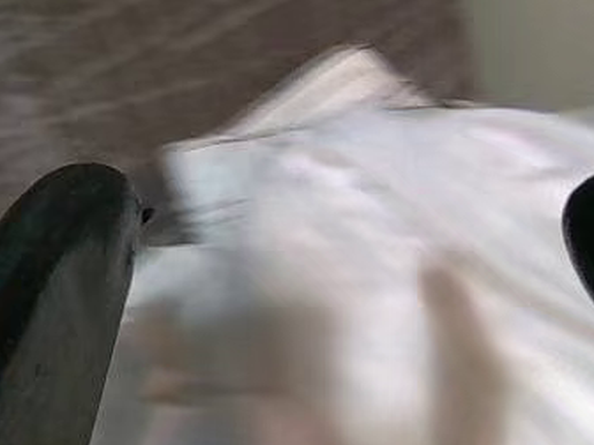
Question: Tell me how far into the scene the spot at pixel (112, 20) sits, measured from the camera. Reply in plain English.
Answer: Relative to the camera, the spot at pixel (112, 20) sits at a depth of 283 mm.

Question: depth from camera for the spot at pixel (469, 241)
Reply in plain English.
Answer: Seen from the camera, the spot at pixel (469, 241) lies at a depth of 187 mm.

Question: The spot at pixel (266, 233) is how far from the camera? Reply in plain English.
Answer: Seen from the camera, the spot at pixel (266, 233) lies at a depth of 201 mm.

